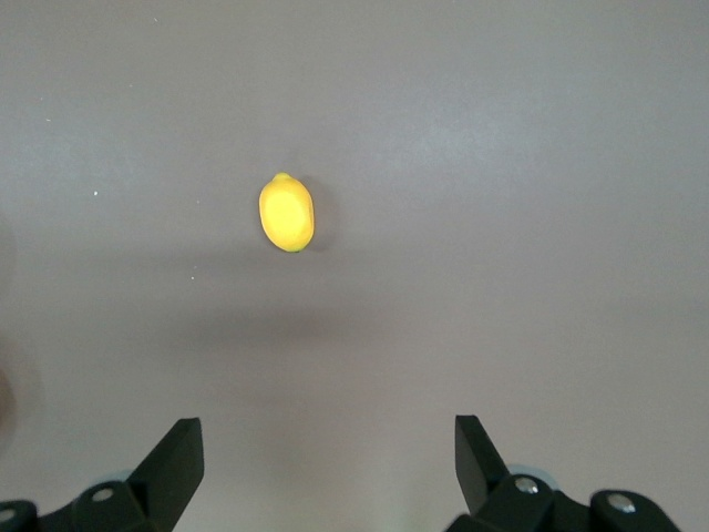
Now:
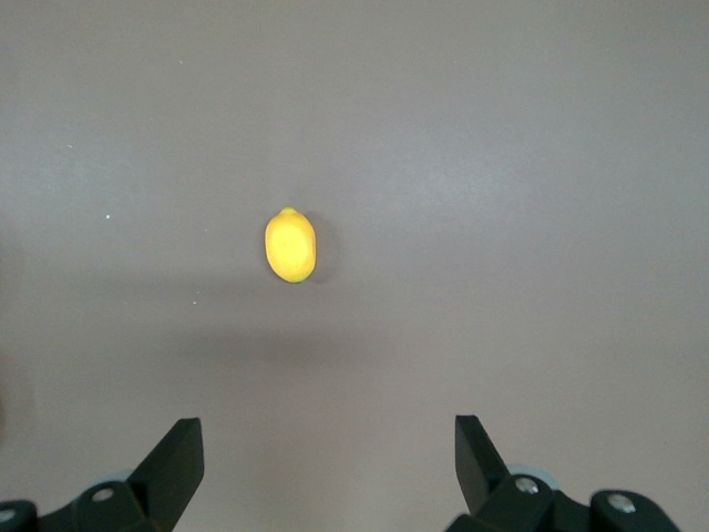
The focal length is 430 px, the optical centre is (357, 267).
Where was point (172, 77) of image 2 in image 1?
[148, 37]
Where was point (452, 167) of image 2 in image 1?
[455, 120]
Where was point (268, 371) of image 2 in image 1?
[273, 344]
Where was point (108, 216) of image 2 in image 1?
[95, 193]
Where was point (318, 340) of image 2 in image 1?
[322, 311]
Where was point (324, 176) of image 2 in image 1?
[317, 137]
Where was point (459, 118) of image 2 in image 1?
[460, 64]
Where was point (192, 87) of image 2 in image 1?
[170, 47]
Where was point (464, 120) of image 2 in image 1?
[466, 66]
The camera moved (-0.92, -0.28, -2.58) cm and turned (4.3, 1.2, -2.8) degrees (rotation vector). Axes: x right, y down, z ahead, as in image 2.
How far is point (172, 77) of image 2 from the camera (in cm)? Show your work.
In image 1: (148, 37)
Lens distortion: small
Corrected for the turn = (148, 37) rotated by (-4.3, -1.2, 2.8) degrees = (155, 65)
Disparity in x = 155 - 172 = -17 px
Pixels from centre = 155 - 357 = -202 px
Depth = (focal length * move right - pixels from centre * move ahead) / disparity = (430 * (-0.92) - (-202) * (-2.58)) / (-17) = (-395.6 - 521.16) / (-17) = -916.76 / (-17) = 53.9 cm
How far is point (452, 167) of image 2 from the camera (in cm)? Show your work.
In image 1: (455, 120)
Lens distortion: small
Corrected for the turn = (455, 120) rotated by (-4.3, -1.2, 2.8) degrees = (450, 160)
Disparity in y = 160 - 167 = -7 px, too small to triangulate
Depth by eye: about 54.2 cm
